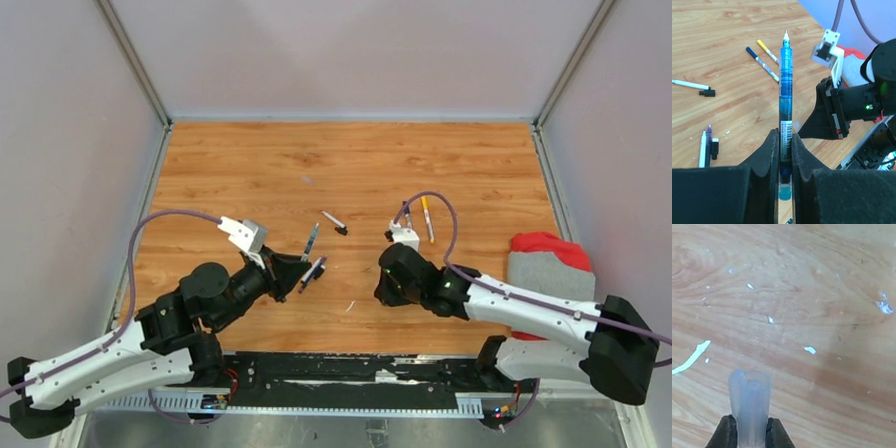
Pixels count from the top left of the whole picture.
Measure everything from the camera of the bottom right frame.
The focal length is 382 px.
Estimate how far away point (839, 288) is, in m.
0.190
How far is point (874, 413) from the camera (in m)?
0.199
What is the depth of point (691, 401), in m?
0.232
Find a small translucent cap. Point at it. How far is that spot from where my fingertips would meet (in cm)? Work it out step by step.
Where the fingertips would meet: pixel (739, 427), depth ≈ 14.9 cm
Small translucent cap: pixel (750, 401), depth ≈ 13.8 cm
Ahead = object depth - fingertip depth = 13.8 - 14.9 = -1.1 cm
Right of the fingertips ≈ 0.4 cm
Down from the fingertips ≈ -1.1 cm
Distance = sqrt(ahead^2 + right^2 + down^2) = sqrt((-1.1)^2 + 0.4^2 + (-1.1)^2) = 1.6 cm
